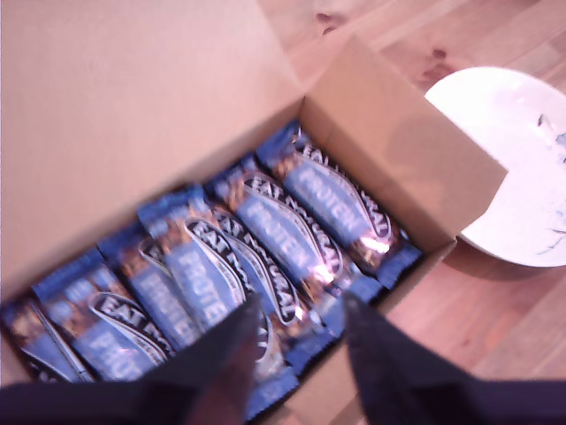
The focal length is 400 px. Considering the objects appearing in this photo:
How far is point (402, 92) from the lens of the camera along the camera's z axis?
0.245 meters

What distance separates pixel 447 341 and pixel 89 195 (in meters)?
0.276

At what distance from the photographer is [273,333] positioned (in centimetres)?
23.3

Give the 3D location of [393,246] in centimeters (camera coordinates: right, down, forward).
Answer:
(7.1, 2.0, 27.4)

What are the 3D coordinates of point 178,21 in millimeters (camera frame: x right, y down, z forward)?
(-65, -114, 235)

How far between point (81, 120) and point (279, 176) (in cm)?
12.7

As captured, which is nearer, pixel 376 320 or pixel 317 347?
pixel 376 320

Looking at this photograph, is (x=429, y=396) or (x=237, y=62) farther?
(x=237, y=62)

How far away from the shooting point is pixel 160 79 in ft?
0.758

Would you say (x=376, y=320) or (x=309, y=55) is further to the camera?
(x=309, y=55)

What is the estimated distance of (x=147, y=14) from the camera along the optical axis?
0.228 m

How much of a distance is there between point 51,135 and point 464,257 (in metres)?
0.316

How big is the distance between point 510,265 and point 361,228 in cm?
16.6

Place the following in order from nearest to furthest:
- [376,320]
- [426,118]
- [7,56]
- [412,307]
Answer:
1. [376,320]
2. [7,56]
3. [426,118]
4. [412,307]

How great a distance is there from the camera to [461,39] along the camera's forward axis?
0.441m

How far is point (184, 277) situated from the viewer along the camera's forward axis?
0.744ft

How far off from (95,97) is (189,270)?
10.6 centimetres

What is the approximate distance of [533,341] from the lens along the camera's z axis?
1.078ft

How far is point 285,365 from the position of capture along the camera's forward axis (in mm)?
233

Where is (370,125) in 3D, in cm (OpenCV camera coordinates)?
(5.3, -5.9, 25.8)

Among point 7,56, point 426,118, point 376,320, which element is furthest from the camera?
point 426,118

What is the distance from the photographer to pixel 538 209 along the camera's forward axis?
1.192 feet

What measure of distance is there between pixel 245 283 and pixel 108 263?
0.084 metres
